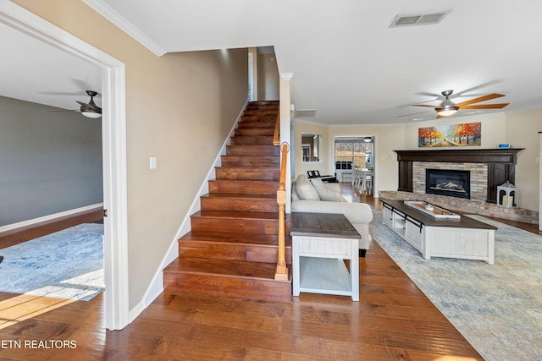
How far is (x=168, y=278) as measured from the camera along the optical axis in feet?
7.27

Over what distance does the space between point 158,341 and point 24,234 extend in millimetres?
4072

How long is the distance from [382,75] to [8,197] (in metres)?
6.55

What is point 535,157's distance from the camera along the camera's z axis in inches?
184

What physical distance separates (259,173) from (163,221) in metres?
1.60

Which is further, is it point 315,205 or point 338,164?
point 338,164

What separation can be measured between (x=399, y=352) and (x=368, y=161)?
12.1m

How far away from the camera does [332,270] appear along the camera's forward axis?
2.55 metres

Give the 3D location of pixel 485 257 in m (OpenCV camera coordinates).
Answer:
(2.57, 0.92, 2.77)

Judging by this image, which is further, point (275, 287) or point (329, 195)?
point (329, 195)

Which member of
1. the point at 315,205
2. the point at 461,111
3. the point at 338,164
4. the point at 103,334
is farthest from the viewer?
the point at 338,164

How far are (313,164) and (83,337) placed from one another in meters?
6.57

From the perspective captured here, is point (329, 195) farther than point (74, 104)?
No

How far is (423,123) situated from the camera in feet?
21.5

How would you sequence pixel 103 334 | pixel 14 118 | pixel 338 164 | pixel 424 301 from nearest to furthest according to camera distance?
1. pixel 103 334
2. pixel 424 301
3. pixel 14 118
4. pixel 338 164

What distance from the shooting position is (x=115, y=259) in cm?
170

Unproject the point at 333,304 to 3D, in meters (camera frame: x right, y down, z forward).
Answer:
(0.54, 1.09, 2.02)

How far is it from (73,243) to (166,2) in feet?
12.2

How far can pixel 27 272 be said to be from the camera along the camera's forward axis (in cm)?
258

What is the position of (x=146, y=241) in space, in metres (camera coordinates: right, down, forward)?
(-1.08, 0.53, 2.02)

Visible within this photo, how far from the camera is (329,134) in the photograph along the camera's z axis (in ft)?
24.4

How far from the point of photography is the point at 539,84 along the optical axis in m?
3.36

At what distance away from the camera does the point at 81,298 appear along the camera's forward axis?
213 cm
